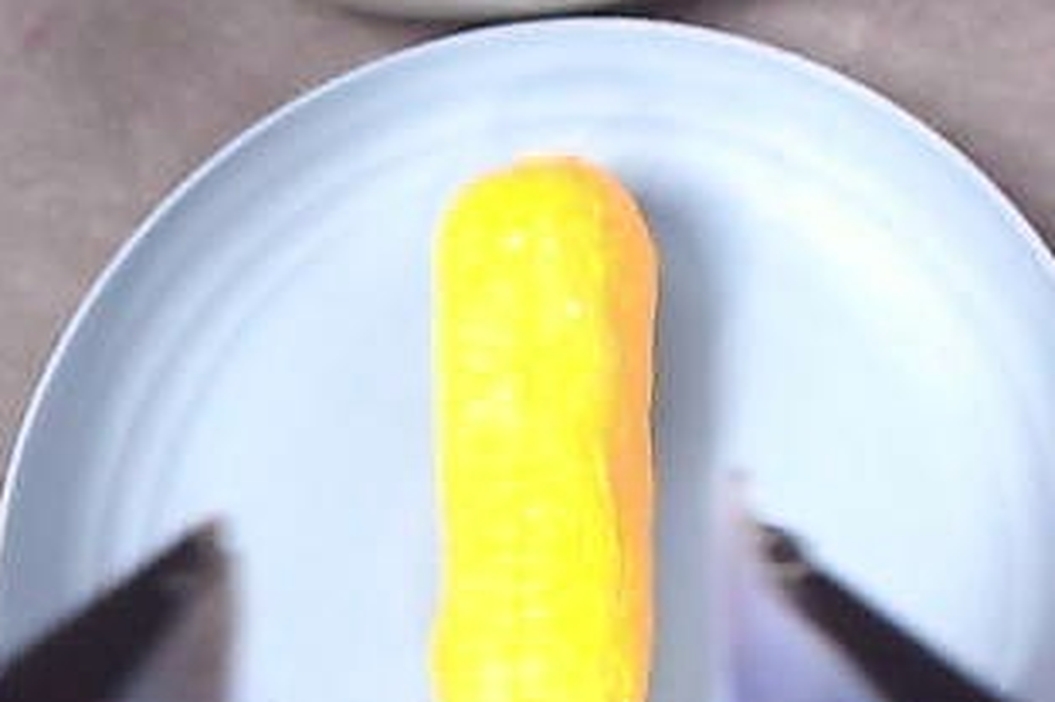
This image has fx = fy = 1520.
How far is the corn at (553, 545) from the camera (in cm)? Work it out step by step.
True span ≈ 3.5 cm
Endpoints: (446, 545), (650, 546)
Apparent span = sqrt((650 - 446)^2 + (546 - 545)^2) = 204 px
Distance from the camera = focal length * true span / apparent span = 1520 * 3.5 / 204 = 26.1 cm
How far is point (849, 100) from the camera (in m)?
0.29
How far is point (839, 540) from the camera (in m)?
0.27
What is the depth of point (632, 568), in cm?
25.7
